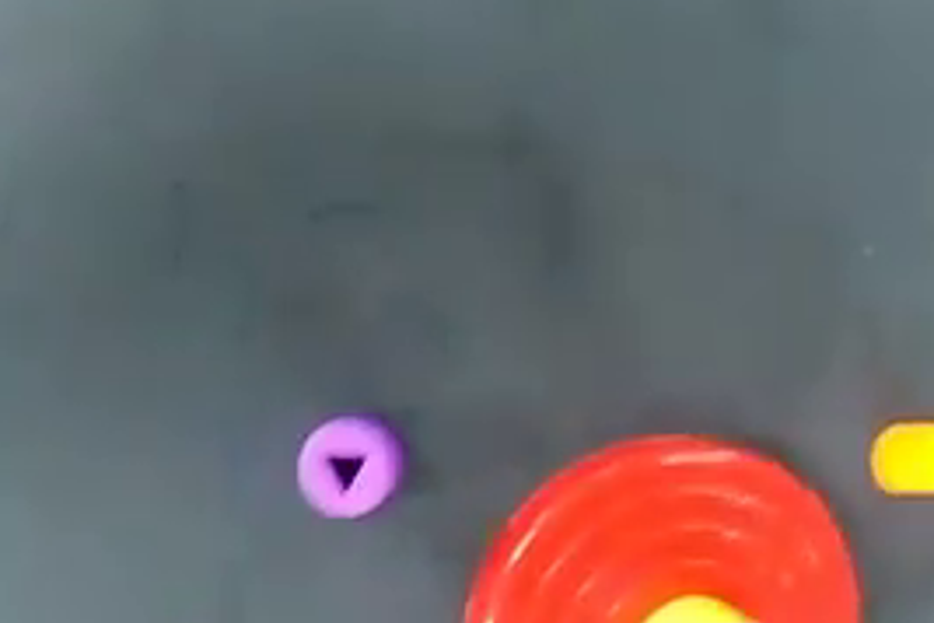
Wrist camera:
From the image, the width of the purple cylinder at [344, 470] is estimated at 0.034 m.
